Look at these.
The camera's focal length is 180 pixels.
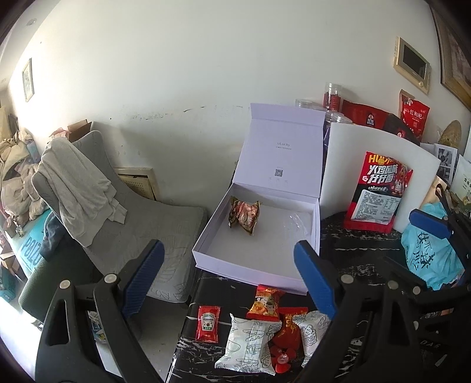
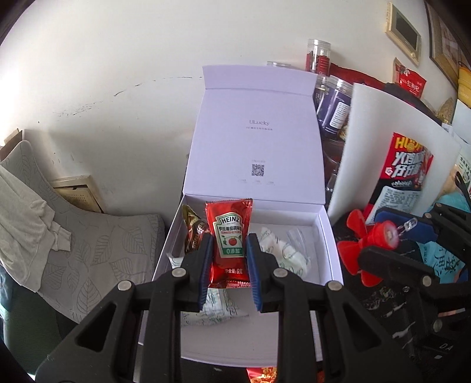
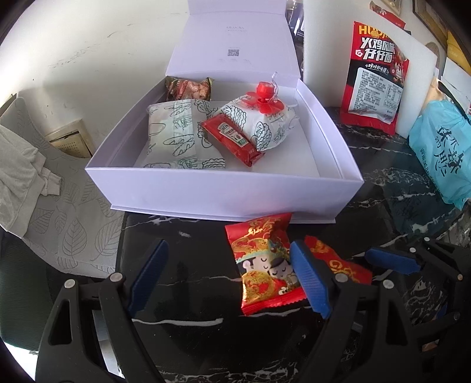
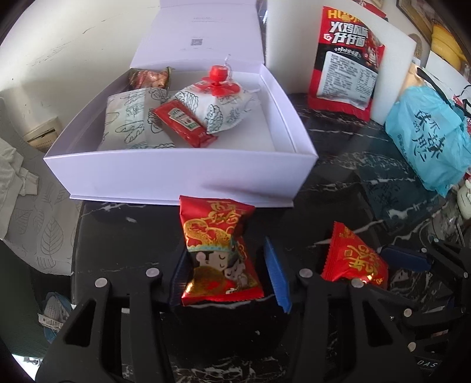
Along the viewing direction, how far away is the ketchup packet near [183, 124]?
16.6 centimetres

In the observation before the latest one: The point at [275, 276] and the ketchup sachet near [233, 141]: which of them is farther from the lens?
the ketchup sachet near [233, 141]

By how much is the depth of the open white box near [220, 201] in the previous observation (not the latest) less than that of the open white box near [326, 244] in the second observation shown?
9.2 centimetres

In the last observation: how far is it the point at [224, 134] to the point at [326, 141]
13.8 centimetres

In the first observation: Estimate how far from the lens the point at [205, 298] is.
28.3 centimetres

